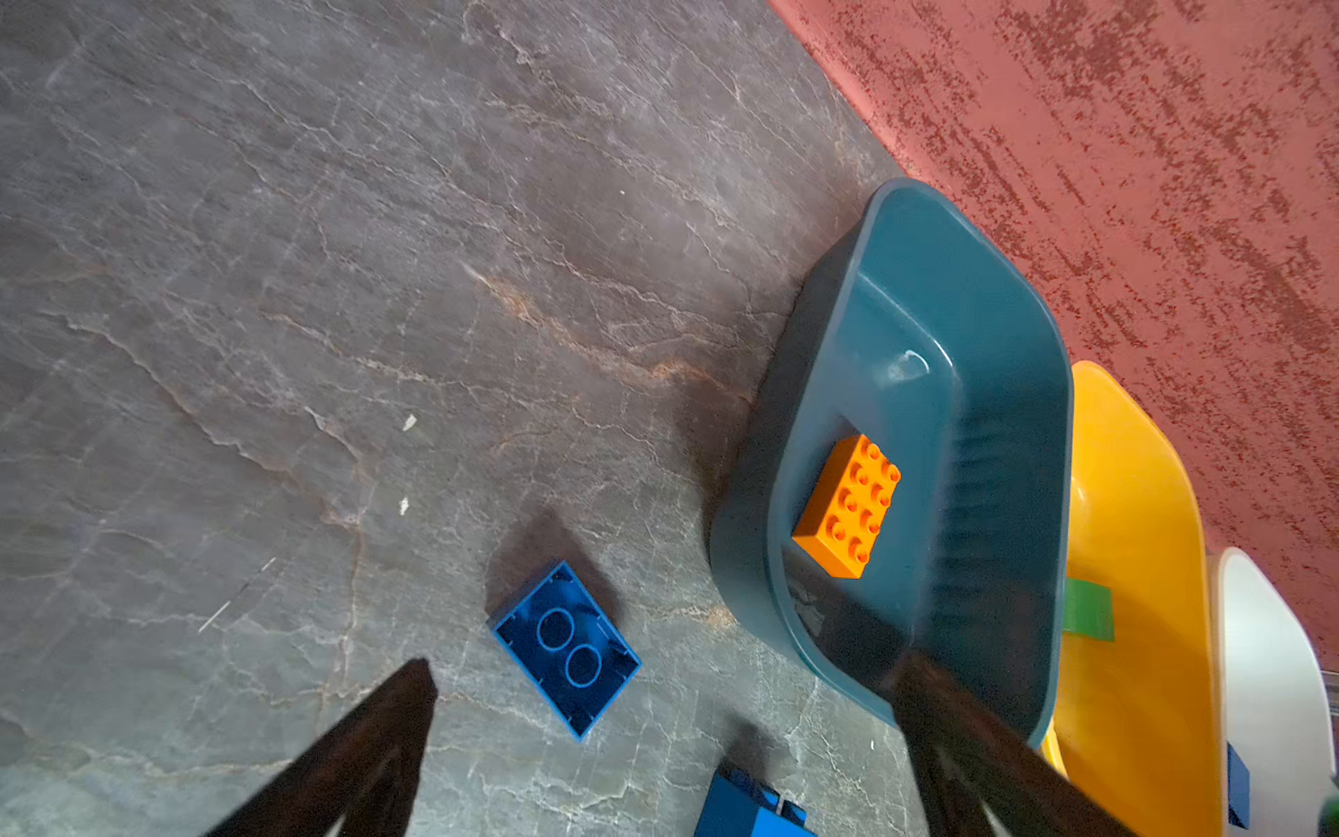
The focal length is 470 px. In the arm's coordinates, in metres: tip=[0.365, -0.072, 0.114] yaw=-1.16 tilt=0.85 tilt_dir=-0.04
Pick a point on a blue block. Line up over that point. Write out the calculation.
Blue block: at (555, 632)
Spot straight below the gripper: (551, 630)
Offset right in the image ~ 0.002 m
Offset up in the image ~ -0.001 m
Image right, in the arm's axes = (cos(yaw), sin(yaw)) = (cos(-1.16), sin(-1.16)) = (0.399, -0.917)
Image up, in the arm's axes = (-sin(yaw), cos(yaw)) = (0.917, 0.399)
Move = offset right * image right + offset up * image up = 0.002 * (0.399, -0.917) + (-0.001) * (0.917, 0.399) = (0.000, -0.002) m
Target = tip + move = (0.365, -0.072) + (0.000, -0.002) = (0.365, -0.074) m
Length of the move = sqrt(0.000**2 + (-0.002)**2) = 0.002 m
Lined up before moving (within 0.02 m)? 0.002 < 0.02, so yes
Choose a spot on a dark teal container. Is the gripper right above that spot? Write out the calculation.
Dark teal container: at (923, 358)
Spot straight below the gripper: (551, 630)
Offset right in the image ~ 0.243 m
Offset up in the image ~ 0.143 m
Image right, in the arm's axes = (cos(yaw), sin(yaw)) = (cos(-1.16), sin(-1.16)) = (0.399, -0.917)
Image up, in the arm's axes = (-sin(yaw), cos(yaw)) = (0.917, 0.399)
Move = offset right * image right + offset up * image up = 0.243 * (0.399, -0.917) + 0.143 * (0.917, 0.399) = (0.228, -0.166) m
Target = tip + move = (0.365, -0.072) + (0.228, -0.166) = (0.593, -0.238) m
Length of the move = sqrt(0.228**2 + (-0.166)**2) = 0.282 m
Lined up (within 0.02 m)? 0.282 >= 0.02, so no
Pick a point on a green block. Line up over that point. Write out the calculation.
Green block: at (1090, 620)
Spot straight below the gripper: (551, 630)
Offset right in the image ~ 0.342 m
Offset up in the image ~ -0.015 m (measured in the arm's xy plane; from this camera angle, the point appears above the landing spot)
Image right, in the arm's axes = (cos(yaw), sin(yaw)) = (cos(-1.16), sin(-1.16)) = (0.399, -0.917)
Image up, in the arm's axes = (-sin(yaw), cos(yaw)) = (0.917, 0.399)
Move = offset right * image right + offset up * image up = 0.342 * (0.399, -0.917) + (-0.015) * (0.917, 0.399) = (0.123, -0.320) m
Target = tip + move = (0.365, -0.072) + (0.123, -0.320) = (0.488, -0.392) m
Length of the move = sqrt(0.123**2 + (-0.320)**2) = 0.343 m
Lined up before moving (within 0.02 m)? 0.343 >= 0.02, so no
